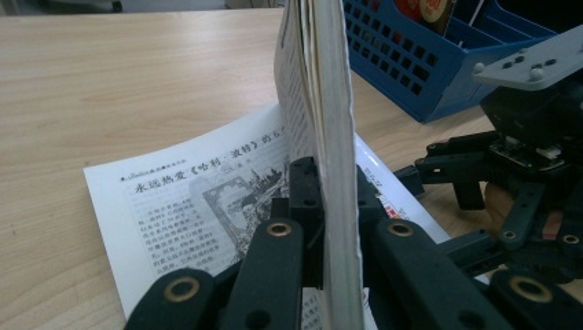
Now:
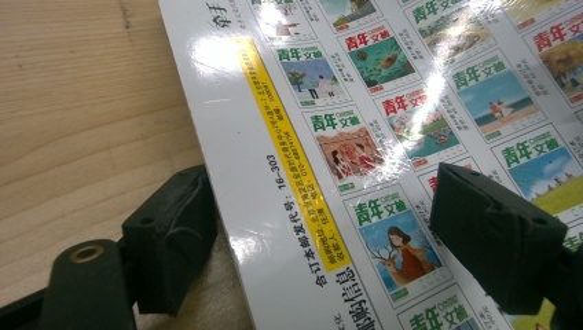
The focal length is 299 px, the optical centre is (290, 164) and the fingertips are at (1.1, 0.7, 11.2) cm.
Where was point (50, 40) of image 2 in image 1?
[36, 209]
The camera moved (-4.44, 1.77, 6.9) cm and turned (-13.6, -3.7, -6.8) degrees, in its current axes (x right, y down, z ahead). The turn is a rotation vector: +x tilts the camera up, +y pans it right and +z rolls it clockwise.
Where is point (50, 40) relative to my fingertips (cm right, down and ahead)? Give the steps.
In image 1: (36, 209)
Lens distortion: small
With the camera's turn undone = (36, 209) rotated by (13.6, 3.7, 6.8) degrees = (67, 109)
Parallax in y = 109 - 40 = 69 px
Pixels from centre = 109 - 164 = -55 px
Depth = (focal length * move down - pixels from centre * move ahead) / parallax = (299 * 1.77 - (-55) * 6.9) / 69 = (529.23 - (-379.5)) / 69 = 908.73 / 69 = 13.2 cm
Right of the camera = (x - centre x) * depth / focal length = (50 - 290) * 13.2 / 299 = -10.6 cm
Down from the camera = (y - centre y) * depth / focal length = (40 - 164) * 13.2 / 299 = -5.5 cm
Offset = (right, down, depth) - fingertips = (-10.6, -5.5, 13.2) - (1.1, 0.7, 11.2) = (-11.7, -6.2, 2.0) cm
Between the fingers? no
